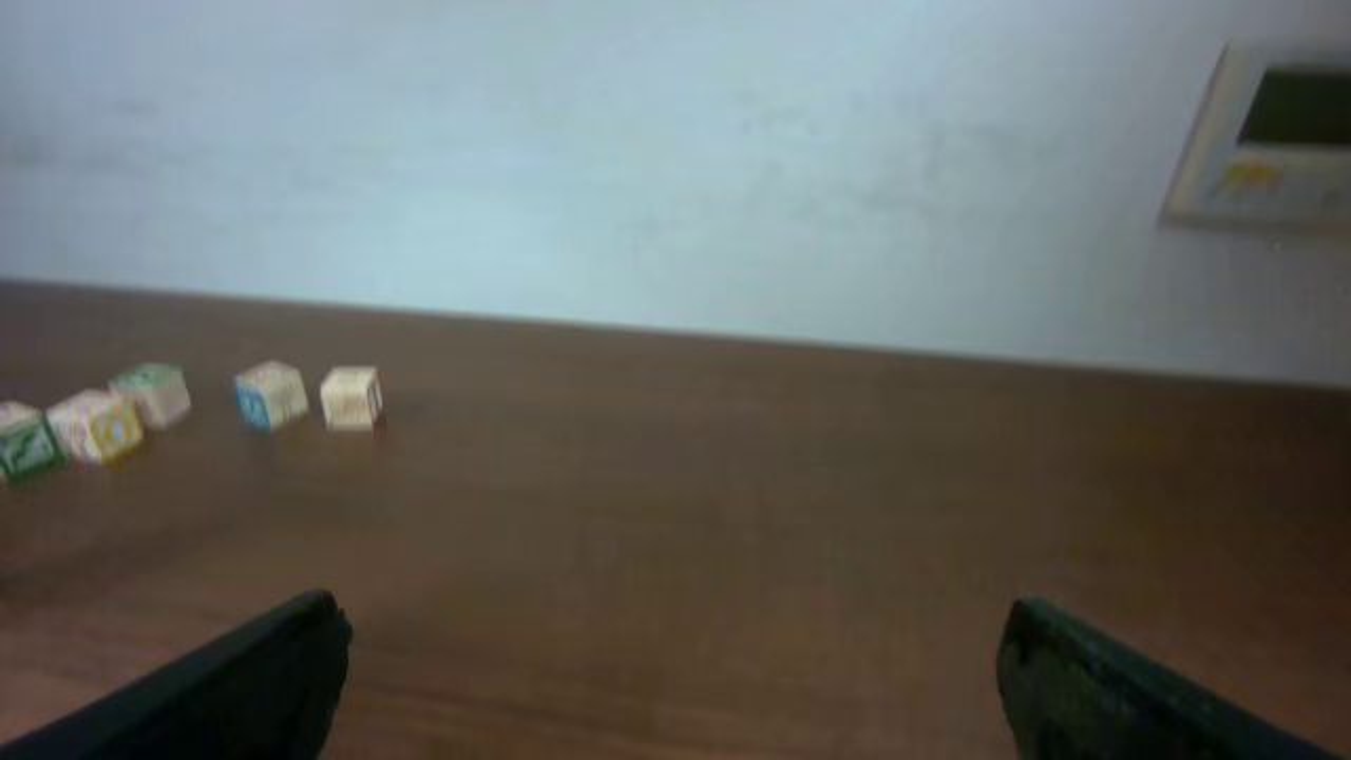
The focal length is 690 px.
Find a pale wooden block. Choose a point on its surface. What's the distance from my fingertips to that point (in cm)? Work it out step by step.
Where the fingertips would meet: pixel (668, 629), depth ~ 9.5 cm
Pale wooden block: pixel (349, 391), depth ~ 46.0 cm
Forward = object depth - fingertip depth = 46.0 - 9.5 = 36.5 cm
Right of the fingertips ~ -21.6 cm
Down from the fingertips ~ -2.5 cm
Straight-line distance = sqrt(forward**2 + right**2 + down**2) = sqrt(36.5**2 + (-21.6)**2 + (-2.5)**2) = 42.5 cm
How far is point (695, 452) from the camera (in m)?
0.459
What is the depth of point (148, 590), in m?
0.334
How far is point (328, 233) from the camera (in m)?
0.633
